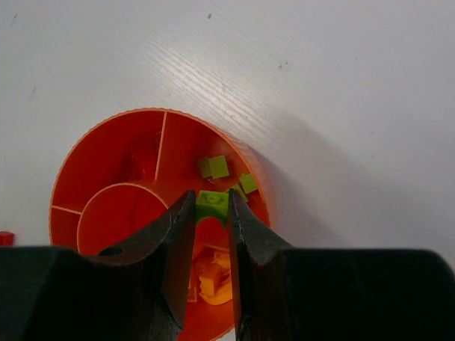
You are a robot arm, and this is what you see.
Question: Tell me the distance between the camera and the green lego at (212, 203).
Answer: Estimated at 0.147 m.

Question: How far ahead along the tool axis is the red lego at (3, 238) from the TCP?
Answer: Estimated 0.053 m.

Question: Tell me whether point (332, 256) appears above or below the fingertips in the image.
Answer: In the image, point (332, 256) is below the fingertips.

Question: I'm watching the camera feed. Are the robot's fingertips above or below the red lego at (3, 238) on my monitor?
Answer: In the image, the robot's fingertips are above the red lego at (3, 238).

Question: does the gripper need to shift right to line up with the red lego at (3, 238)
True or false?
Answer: false

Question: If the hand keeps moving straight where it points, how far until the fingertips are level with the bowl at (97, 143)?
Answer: Around 0.055 m to go.

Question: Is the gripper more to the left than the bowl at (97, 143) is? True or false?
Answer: false

